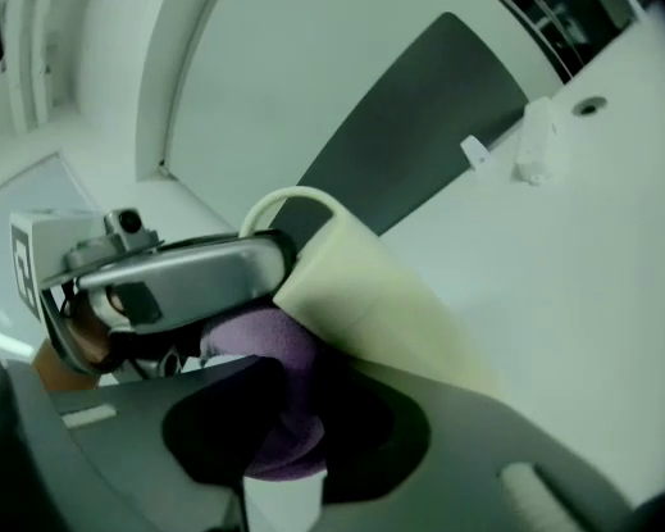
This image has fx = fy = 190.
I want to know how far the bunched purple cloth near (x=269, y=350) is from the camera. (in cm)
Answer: 9.1 cm.
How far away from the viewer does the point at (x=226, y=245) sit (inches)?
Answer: 2.6 in.
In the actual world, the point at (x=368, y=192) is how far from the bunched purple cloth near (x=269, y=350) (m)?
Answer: 0.418 m.
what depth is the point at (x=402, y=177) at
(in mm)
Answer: 392 mm.
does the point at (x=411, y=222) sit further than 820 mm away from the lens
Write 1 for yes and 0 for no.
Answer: 0
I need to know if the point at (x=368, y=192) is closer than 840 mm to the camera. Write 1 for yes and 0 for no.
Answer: 1
